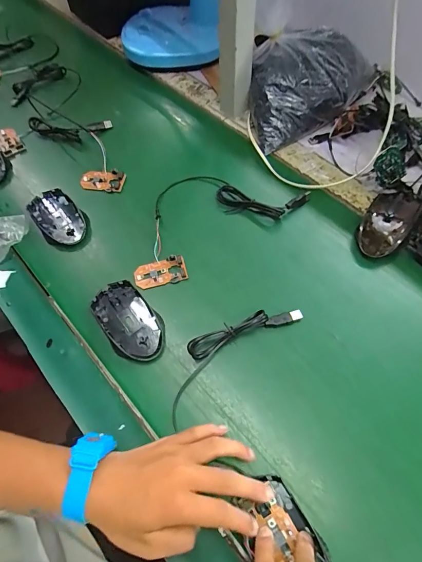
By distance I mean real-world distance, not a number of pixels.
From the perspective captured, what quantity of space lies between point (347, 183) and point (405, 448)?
0.36 metres

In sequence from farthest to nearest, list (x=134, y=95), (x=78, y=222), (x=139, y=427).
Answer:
(x=134, y=95), (x=78, y=222), (x=139, y=427)

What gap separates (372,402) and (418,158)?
1.294ft

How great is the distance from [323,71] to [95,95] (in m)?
0.42

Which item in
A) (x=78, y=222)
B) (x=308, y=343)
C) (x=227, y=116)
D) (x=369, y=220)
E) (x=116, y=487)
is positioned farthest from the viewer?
(x=227, y=116)

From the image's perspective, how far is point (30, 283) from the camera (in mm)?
463

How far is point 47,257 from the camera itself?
19.19 inches

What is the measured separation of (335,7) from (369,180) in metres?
0.32

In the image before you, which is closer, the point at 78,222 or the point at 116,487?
the point at 116,487

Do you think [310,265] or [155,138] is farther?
[155,138]

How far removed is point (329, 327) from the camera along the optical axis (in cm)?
41.9

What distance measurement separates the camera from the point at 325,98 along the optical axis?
548 millimetres

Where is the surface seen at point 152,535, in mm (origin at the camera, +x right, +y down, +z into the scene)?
(-48, 206, 276)

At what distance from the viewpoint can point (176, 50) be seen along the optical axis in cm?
65.7

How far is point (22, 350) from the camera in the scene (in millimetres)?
1167

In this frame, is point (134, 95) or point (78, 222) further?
point (134, 95)

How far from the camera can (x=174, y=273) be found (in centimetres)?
46.0

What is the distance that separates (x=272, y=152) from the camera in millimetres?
566

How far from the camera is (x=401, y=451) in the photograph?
0.38 metres

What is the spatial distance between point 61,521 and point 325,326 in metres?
0.42

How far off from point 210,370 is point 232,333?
50 millimetres

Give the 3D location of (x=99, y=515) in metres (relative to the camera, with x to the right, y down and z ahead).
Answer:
(-0.093, 0.195, 0.283)

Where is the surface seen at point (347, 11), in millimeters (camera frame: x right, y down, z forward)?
(236, -465, 589)
